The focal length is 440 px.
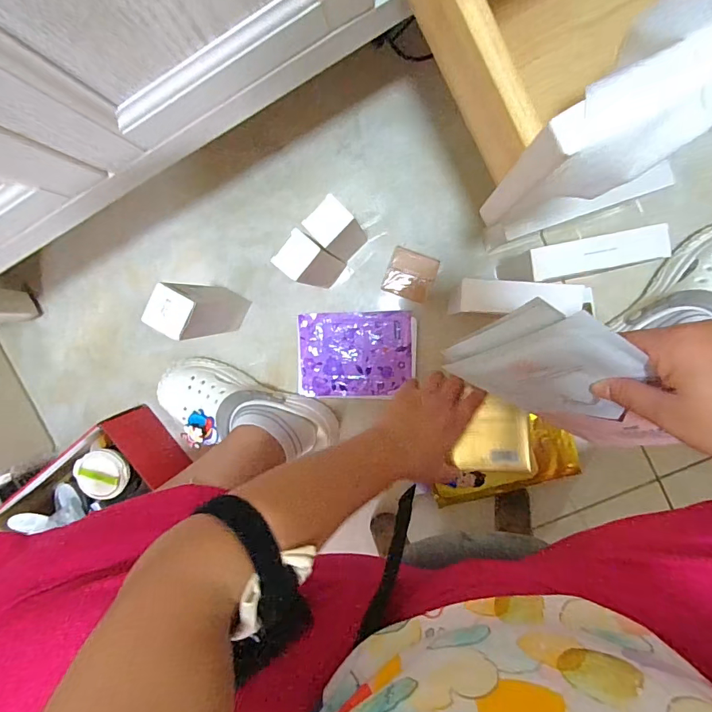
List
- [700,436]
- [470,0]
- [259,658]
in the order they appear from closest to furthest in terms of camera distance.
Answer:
[700,436], [470,0], [259,658]

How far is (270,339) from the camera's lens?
2.158 ft

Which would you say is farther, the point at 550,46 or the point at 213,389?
the point at 213,389

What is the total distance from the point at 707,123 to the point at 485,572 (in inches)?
13.79

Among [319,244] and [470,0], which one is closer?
[470,0]

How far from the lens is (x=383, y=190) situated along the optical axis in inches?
24.13

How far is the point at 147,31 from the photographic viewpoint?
0.307 metres

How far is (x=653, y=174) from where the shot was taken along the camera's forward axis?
0.456 m

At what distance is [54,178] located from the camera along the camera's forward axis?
40.2 centimetres

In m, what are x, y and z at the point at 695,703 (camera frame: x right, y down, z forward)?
(0.139, 0.142, 0.179)

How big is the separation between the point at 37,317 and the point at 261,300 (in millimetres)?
361

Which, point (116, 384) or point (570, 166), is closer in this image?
point (570, 166)

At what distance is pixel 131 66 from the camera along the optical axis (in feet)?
1.085

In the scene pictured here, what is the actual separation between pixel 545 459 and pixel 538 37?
1.470ft

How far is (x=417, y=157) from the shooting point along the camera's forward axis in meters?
0.602

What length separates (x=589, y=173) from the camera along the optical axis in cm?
21.2

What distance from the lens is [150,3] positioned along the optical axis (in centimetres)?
28.6

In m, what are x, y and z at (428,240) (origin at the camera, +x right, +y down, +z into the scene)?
(0.103, -0.164, 0.621)

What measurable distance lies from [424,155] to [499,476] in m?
0.441

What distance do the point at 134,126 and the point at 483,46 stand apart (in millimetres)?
297

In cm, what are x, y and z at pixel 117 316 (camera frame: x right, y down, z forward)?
(-36.7, -6.1, 67.3)

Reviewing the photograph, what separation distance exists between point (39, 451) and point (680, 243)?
0.958 meters

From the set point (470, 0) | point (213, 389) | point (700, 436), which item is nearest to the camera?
point (700, 436)
